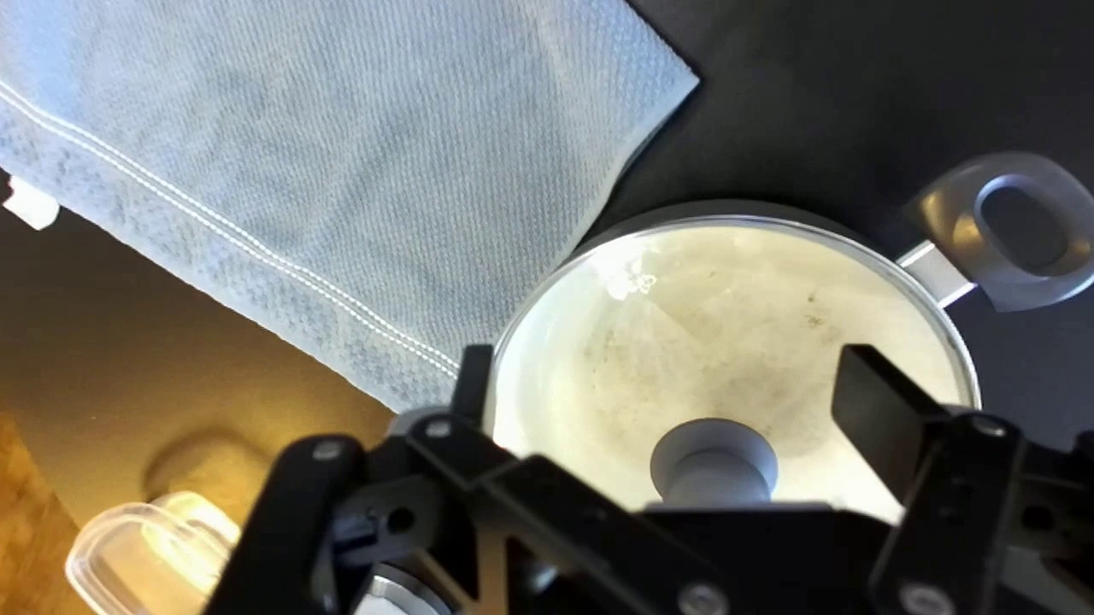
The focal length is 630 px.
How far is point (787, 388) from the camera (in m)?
0.414
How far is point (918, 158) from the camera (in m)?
0.340
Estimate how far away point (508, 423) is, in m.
0.424
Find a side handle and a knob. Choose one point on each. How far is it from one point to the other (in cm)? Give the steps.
Side handle: at (1025, 230), depth ≈ 28.7 cm
Knob: at (718, 461), depth ≈ 31.1 cm
Gap across the image ≈ 17.4 cm
Depth gap = 31.1 - 28.7 = 2.4 cm
Total distance = √(gap across the image² + depth gap²) = √(17.4² + 2.4²) = 17.6 cm
